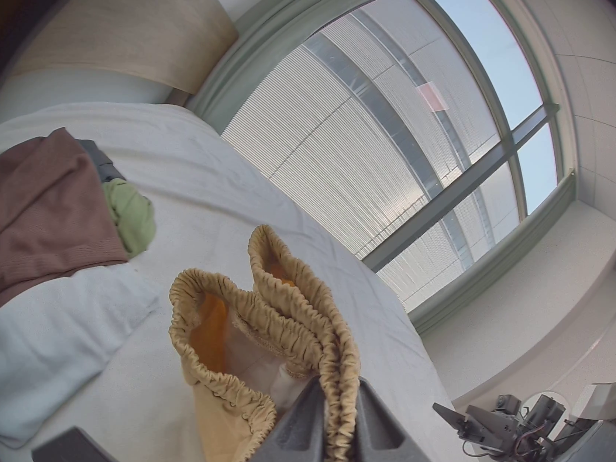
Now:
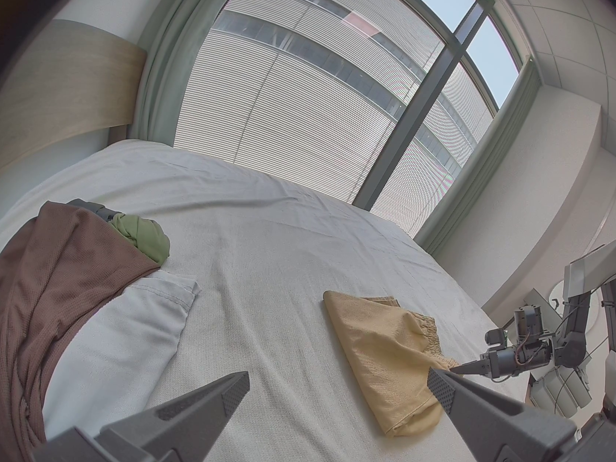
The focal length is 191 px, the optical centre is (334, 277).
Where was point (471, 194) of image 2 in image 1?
[477, 287]
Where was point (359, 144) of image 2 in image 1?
[390, 207]
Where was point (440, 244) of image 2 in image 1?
[432, 326]
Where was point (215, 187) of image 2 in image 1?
[236, 194]
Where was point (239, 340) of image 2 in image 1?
[176, 386]
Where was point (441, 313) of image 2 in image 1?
[412, 408]
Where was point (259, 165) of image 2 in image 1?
[290, 189]
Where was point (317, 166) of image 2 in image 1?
[343, 213]
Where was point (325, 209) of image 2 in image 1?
[334, 258]
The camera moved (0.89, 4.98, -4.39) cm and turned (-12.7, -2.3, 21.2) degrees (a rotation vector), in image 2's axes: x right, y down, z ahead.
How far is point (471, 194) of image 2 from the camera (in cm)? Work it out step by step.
Match in image 1: (477, 287)
Lens distortion: too large to triangulate
Estimated depth ~ 155.1 cm
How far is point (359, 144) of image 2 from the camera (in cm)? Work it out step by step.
Match in image 1: (390, 207)
Lens distortion: too large to triangulate
Estimated depth ~ 117.4 cm
